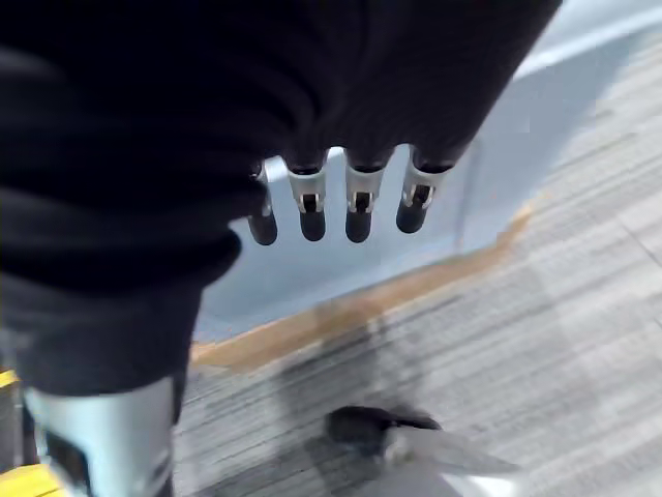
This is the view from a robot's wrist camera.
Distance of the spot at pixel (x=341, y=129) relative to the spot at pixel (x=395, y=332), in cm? I get 52.3 cm.
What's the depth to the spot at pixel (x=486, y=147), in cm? It's roughly 21.4 cm from the lens.
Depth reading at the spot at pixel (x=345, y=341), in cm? 58.1 cm or so.
